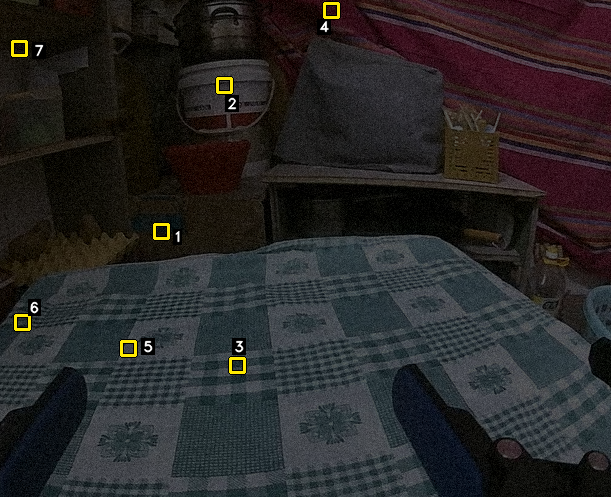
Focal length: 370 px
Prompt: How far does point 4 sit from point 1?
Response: roughly 35.7 inches

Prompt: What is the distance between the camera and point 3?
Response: roughly 13.2 inches

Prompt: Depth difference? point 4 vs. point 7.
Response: roughly 17.6 inches

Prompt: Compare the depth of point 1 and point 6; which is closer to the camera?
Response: point 6

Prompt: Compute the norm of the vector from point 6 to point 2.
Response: roughly 33.9 inches

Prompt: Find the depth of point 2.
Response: roughly 39.5 inches

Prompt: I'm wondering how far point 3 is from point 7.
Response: roughly 36.5 inches

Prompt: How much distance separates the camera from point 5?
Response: roughly 13.9 inches

